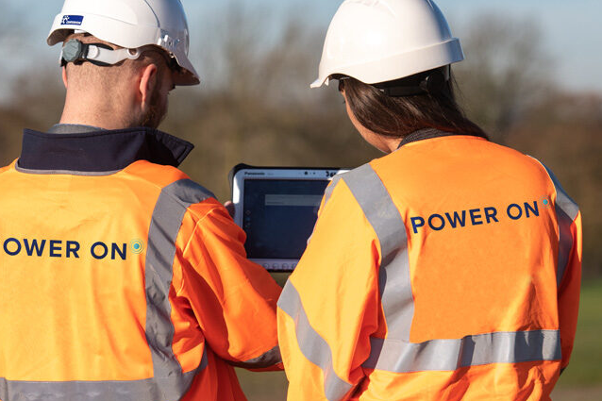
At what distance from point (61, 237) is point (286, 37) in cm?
2272

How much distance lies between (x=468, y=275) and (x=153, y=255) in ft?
2.68

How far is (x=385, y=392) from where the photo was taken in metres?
2.33

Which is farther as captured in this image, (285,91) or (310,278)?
(285,91)

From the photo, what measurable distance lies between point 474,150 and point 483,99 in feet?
94.9

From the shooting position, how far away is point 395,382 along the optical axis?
2.32 meters

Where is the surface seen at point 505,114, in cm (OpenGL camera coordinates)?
(693, 291, -3229)

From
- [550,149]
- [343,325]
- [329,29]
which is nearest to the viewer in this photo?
[343,325]

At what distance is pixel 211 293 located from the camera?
256 centimetres

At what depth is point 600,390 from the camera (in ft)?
47.9

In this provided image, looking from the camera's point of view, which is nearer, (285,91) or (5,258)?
(5,258)

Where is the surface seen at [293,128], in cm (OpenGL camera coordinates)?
(-19, 186, -2448)

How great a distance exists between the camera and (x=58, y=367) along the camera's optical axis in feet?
8.31

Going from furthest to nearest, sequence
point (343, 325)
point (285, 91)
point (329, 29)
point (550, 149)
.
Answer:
point (550, 149), point (285, 91), point (329, 29), point (343, 325)

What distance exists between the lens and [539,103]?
3442 cm

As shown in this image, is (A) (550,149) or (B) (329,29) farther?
(A) (550,149)

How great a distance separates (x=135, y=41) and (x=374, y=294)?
3.39 ft

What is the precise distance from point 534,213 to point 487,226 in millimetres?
143

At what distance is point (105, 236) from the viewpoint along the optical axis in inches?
98.5

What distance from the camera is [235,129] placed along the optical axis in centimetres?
2405

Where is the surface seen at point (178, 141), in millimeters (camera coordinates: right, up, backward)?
(-349, 170, -2686)

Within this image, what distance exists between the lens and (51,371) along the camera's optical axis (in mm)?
2541

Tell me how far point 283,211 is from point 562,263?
89 cm
